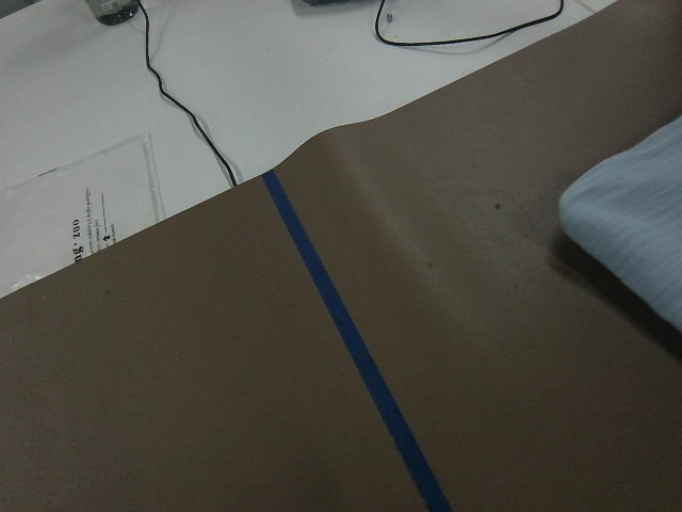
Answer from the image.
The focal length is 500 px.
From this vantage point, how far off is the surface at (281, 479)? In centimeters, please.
Roughly 25.5 centimeters
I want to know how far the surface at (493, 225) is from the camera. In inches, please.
Roughly 12.2 inches
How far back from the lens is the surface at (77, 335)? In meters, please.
Roughly 0.326 meters
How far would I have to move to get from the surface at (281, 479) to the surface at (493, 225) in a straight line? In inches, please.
Roughly 7.6 inches
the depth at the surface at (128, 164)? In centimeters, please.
Roughly 56.0 centimeters
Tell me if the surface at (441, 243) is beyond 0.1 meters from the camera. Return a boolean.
True
